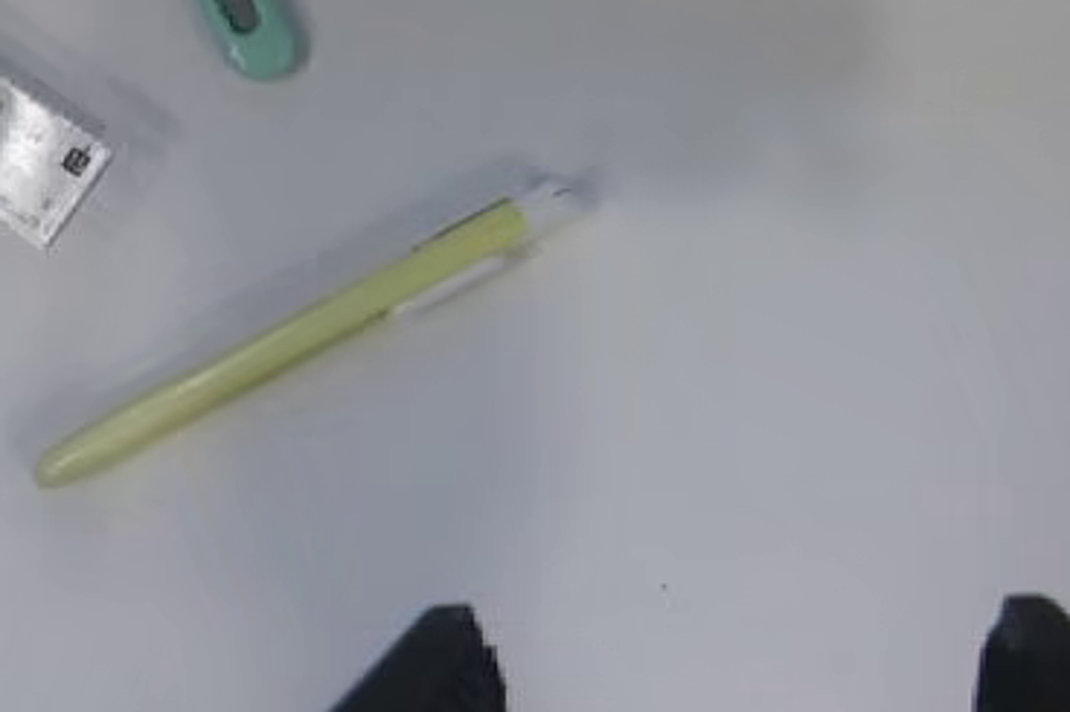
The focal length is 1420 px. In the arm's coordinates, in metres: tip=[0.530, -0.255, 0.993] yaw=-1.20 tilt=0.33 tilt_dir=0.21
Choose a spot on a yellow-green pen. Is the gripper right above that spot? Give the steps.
Yellow-green pen: pixel (460, 254)
Where the gripper would land: (661, 365)
Gap right in the image ≈ -0.044 m
Gap up in the image ≈ 0.026 m
Image right, in the arm's axes = (cos(yaw), sin(yaw)) = (cos(-1.20), sin(-1.20)) = (0.362, -0.932)
Image up, in the arm's axes = (-sin(yaw), cos(yaw)) = (0.932, 0.362)
Move = gap right × image right + gap up × image up = -0.044 × (0.362, -0.932) + 0.026 × (0.932, 0.362) = (0.008, 0.050) m
Target = tip + move = (0.530, -0.255) + (0.008, 0.050) = (0.538, -0.205) m
Distance to move = √(0.008² + 0.050²) = 0.051 m
Lined up (within 0.02 m)? 0.051 ≥ 0.02, so no
